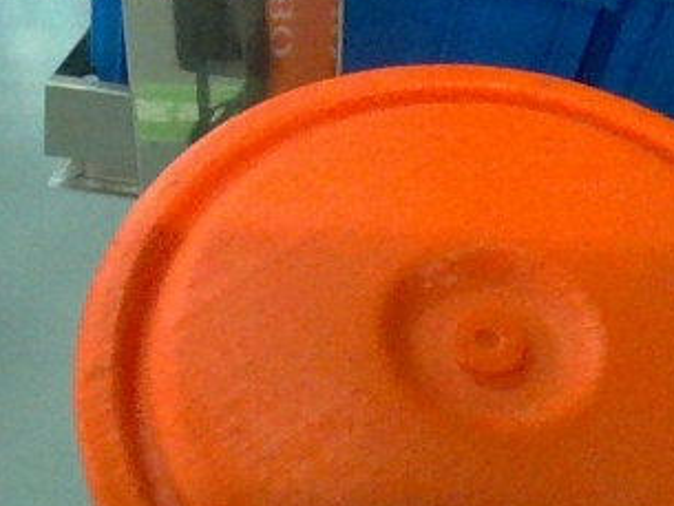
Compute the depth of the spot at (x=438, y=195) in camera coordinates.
6.3 cm

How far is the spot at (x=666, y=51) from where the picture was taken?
84.4 cm

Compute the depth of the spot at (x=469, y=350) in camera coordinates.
6.1 cm

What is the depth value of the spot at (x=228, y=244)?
6.2 cm

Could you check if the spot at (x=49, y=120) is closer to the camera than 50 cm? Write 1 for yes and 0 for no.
0

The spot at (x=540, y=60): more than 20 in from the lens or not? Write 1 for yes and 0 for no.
1

